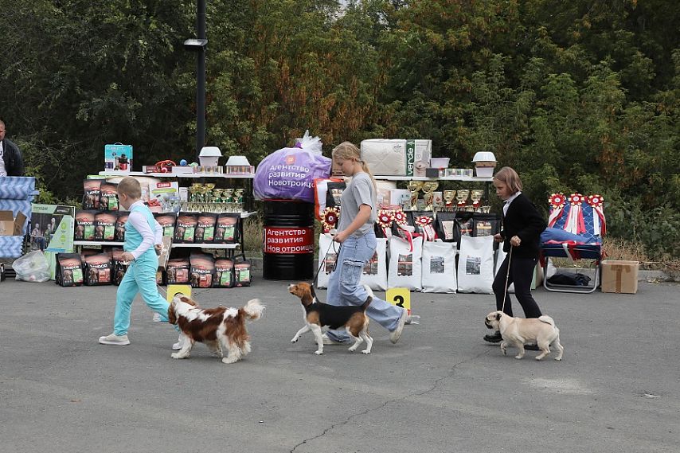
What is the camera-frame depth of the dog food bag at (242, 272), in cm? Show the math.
Opposite edges: (242, 261), (242, 286)
Physical span parallel to the image plane ≈ 36.0 cm
Span in pixels = 286 - 261 = 25 px
Focal length ≈ 880 px
Depth = focal length · physical span / span in pixels = 880 · 36.0 / 25 = 1267.2 cm
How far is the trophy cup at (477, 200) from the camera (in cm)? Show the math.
Opposite edges: (477, 189), (475, 211)
Physical span parallel to the image plane ≈ 32.9 cm
Span in pixels = √((477 - 475)² + (211 - 189)²) = 22 px
Depth = focal length · physical span / span in pixels = 880 · 32.9 / 22 = 1316.0 cm
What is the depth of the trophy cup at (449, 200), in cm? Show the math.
Opposite edges: (449, 189), (449, 210)
Physical span parallel to the image plane ≈ 30.4 cm
Span in pixels = 210 - 189 = 21 px
Depth = focal length · physical span / span in pixels = 880 · 30.4 / 21 = 1273.9 cm
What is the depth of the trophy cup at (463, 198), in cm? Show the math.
Opposite edges: (463, 189), (461, 210)
Physical span parallel to the image plane ≈ 30.9 cm
Span in pixels = √((463 - 461)² + (210 - 189)²) = 21 px
Depth = focal length · physical span / span in pixels = 880 · 30.9 / 21 = 1294.9 cm
